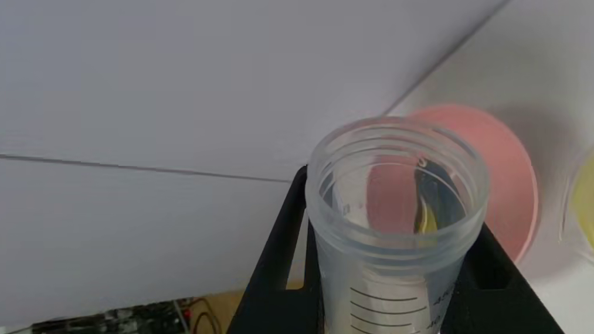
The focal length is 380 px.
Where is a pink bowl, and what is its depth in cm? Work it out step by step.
Location: (482, 131)
Endpoints: (450, 105), (535, 228)
Size in the image = √((535 - 450)² + (228 - 105)²) = 150 px
True size ≈ 10.9 cm
Distance from the camera = focal length · true size / size in the image = 380 · 10.9 / 150 = 27.6 cm
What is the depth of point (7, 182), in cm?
30.0
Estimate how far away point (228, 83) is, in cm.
30.2
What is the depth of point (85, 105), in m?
0.27
